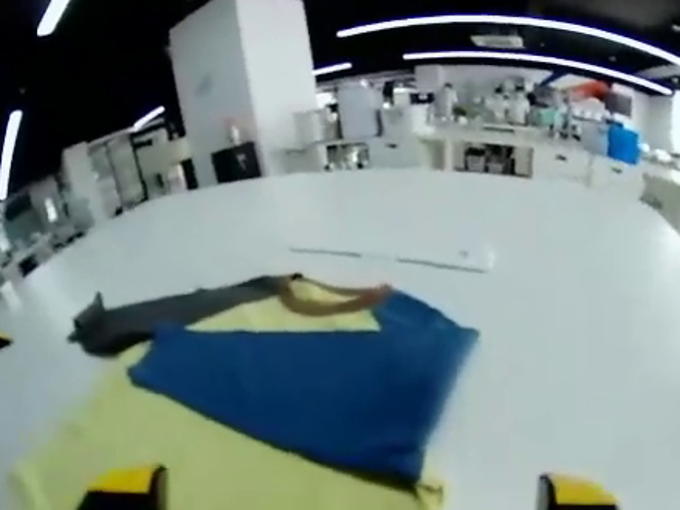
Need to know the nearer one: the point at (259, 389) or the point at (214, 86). the point at (259, 389)
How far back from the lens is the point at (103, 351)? 326 mm
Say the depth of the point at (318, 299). 350 mm
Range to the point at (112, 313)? 416 mm
